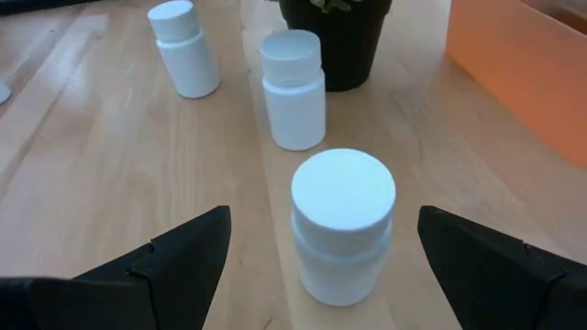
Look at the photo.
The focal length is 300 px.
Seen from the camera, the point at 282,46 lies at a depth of 0.172 meters.
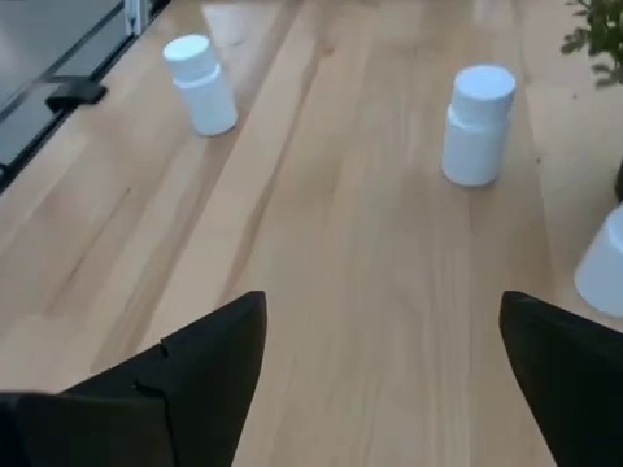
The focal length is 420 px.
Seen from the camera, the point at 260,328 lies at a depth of 0.102 meters.
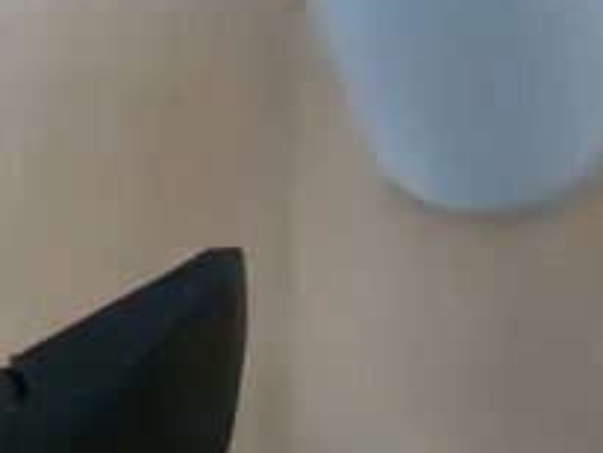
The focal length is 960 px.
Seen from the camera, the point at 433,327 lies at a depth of 0.128 meters.
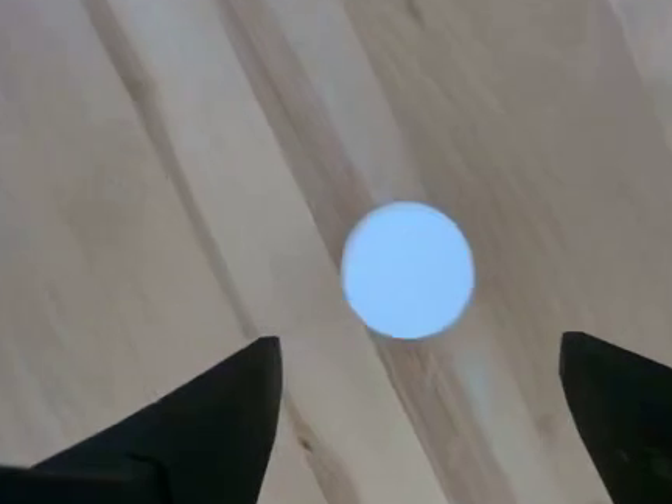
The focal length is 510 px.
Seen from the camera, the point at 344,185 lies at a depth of 0.208 meters.
